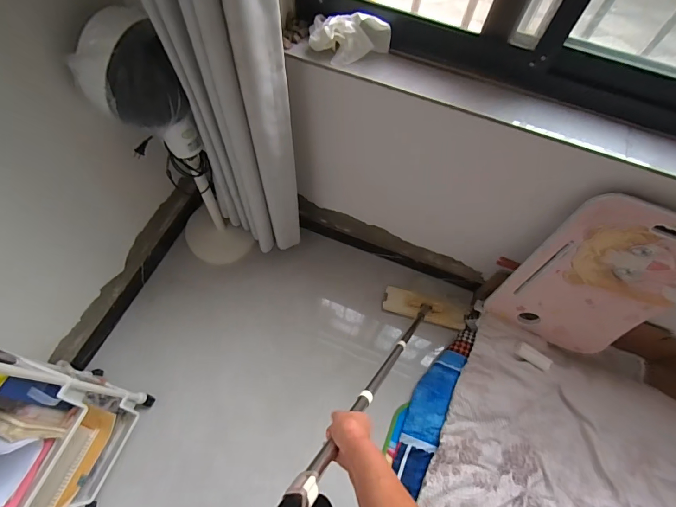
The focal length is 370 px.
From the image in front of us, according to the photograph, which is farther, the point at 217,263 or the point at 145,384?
the point at 217,263

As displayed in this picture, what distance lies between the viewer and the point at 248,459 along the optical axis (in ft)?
3.645

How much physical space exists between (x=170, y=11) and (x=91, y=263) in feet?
2.713

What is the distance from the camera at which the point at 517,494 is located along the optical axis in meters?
1.069

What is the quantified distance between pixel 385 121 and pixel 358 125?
9.0 cm

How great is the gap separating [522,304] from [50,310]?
1434mm

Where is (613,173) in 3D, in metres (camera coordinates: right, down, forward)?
(0.656, -0.191, 0.878)

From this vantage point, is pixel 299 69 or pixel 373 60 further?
pixel 299 69

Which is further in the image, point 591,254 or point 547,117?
point 591,254

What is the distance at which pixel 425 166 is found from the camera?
1230 millimetres

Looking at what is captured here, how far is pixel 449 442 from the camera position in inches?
44.06

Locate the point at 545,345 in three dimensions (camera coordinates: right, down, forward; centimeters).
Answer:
(71.7, 31.9, 127.0)

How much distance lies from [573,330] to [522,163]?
553mm

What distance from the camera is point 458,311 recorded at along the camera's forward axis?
136.8cm

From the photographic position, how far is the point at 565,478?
1088mm

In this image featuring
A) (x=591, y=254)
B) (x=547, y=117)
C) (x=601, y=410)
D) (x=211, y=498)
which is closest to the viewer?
(x=547, y=117)

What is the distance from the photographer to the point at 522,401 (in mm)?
1153

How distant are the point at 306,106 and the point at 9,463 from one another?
1130 millimetres

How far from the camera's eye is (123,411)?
1.071 metres

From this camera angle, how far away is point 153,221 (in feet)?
4.240

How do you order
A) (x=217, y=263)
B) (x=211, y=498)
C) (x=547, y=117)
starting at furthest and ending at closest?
1. (x=217, y=263)
2. (x=211, y=498)
3. (x=547, y=117)

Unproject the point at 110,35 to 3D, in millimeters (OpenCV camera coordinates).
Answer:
(-478, -457, 767)

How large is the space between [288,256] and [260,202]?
422mm
